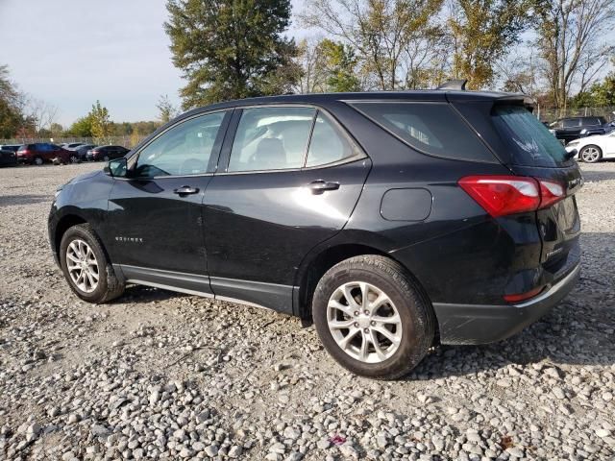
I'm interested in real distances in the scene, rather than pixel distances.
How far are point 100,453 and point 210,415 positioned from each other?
0.58 m

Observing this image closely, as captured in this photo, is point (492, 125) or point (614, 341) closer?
point (492, 125)

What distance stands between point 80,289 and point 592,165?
1745cm

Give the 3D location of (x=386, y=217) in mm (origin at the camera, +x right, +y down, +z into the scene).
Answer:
(458, -75, 2777)

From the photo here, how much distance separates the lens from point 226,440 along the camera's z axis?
2.49 meters

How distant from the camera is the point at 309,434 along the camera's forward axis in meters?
2.52

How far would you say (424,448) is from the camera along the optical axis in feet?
7.77

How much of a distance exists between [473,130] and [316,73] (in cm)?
3158

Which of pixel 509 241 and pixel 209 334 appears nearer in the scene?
pixel 509 241

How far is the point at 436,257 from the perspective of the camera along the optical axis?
8.80 ft

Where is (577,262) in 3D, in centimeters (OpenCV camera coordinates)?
(178, 21, 317)

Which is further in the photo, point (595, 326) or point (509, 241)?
point (595, 326)

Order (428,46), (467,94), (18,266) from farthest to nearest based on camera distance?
(428,46), (18,266), (467,94)

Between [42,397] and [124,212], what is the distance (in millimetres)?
1602

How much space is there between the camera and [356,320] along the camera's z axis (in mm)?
2980

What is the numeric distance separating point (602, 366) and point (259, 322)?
95.9 inches

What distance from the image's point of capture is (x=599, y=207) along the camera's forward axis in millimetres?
8430

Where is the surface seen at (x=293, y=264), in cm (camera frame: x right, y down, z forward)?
(-9, 23, 318)

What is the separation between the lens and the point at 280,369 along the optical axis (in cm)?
320

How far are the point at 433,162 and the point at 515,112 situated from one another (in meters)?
0.74

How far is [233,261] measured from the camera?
344 cm

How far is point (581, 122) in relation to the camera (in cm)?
2489

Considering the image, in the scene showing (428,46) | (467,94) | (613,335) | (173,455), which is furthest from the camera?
(428,46)
